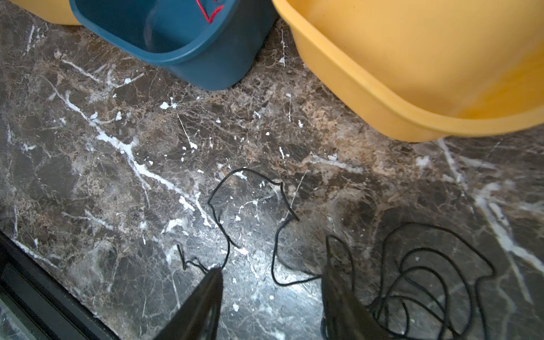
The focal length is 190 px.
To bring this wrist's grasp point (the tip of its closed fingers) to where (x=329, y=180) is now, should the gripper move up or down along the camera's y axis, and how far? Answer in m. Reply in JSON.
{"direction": "up", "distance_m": 0.041}

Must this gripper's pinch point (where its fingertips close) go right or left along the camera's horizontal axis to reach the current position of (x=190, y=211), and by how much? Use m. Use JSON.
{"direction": "left", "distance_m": 0.076}

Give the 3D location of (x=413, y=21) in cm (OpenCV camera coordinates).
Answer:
(10.6, -10.3, 14.3)

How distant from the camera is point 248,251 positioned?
0.16 meters

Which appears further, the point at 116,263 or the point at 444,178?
the point at 116,263

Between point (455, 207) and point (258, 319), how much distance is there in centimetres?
16.4

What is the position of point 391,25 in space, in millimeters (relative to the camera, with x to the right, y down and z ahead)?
(92, -103, 147)

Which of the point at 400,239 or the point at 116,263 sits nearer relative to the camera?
the point at 400,239

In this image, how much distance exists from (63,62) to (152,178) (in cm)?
21.3

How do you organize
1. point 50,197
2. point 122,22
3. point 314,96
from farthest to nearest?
point 50,197 > point 122,22 > point 314,96

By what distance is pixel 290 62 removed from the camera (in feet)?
0.55

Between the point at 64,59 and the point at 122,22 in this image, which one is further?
the point at 64,59

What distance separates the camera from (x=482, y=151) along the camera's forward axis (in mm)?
127

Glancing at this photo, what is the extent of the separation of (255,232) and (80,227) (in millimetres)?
209

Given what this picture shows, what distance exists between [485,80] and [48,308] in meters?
0.45

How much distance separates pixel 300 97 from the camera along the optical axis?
163 mm

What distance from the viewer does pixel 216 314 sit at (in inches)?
3.35

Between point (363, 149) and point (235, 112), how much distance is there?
0.11 metres

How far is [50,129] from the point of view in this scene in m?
0.24

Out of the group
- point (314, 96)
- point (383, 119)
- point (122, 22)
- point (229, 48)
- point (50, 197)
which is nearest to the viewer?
point (383, 119)

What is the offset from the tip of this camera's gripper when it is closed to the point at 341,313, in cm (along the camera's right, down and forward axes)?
(2.6, -0.2, -2.7)

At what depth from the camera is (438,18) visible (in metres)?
0.14

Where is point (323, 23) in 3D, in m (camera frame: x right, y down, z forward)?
(0.043, -0.113, 0.159)

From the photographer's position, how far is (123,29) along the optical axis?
18.2 cm

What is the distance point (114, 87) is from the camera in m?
0.22

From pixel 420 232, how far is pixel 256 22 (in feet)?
0.60

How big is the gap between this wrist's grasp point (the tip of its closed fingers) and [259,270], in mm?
70
